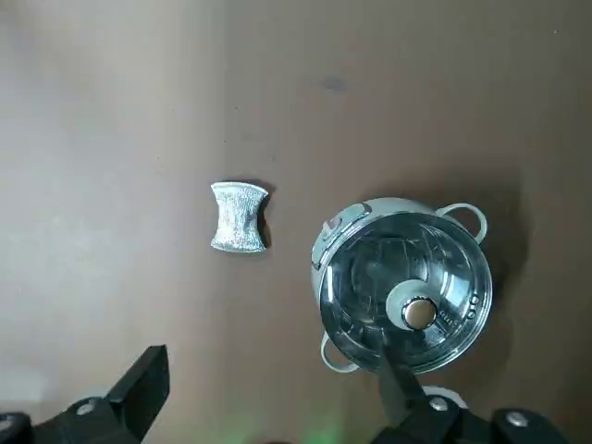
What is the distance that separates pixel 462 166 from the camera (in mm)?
595

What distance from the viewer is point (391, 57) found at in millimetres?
564

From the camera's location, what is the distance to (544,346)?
0.66m

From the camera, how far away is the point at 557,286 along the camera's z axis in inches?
24.93

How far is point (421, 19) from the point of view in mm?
553

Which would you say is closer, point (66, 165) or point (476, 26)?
point (476, 26)

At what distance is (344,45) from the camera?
0.56 metres

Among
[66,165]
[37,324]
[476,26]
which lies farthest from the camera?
[37,324]

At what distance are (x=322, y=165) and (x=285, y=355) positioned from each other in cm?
35.3

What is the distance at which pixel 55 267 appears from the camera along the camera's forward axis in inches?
24.78

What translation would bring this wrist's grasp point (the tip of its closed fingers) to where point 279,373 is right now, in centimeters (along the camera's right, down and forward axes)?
(-2.4, 22.5, 51.1)

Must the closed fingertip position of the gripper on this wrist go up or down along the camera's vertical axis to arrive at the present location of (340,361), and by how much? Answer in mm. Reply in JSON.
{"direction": "down", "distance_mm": 174}

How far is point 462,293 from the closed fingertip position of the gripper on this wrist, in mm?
432

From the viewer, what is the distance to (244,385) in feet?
2.21

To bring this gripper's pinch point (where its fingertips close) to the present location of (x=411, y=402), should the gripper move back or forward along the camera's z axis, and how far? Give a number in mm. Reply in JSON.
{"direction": "back", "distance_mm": 53}

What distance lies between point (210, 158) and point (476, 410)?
0.68m

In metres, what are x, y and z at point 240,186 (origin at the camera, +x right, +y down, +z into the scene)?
(-0.092, -0.061, 0.584)

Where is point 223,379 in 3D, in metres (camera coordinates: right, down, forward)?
(-0.139, 0.293, 0.670)

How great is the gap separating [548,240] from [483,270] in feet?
0.75

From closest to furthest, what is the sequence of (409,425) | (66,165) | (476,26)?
(409,425) → (476,26) → (66,165)

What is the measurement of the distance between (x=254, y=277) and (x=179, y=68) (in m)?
0.37

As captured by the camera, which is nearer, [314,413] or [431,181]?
[431,181]

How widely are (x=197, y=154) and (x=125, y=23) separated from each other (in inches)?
8.97

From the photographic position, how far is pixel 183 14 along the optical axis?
1.815 ft

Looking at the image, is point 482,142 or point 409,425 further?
point 482,142

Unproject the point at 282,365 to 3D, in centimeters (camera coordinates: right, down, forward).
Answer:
(-2.7, 26.5, 66.4)

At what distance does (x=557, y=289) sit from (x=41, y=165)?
92.1cm
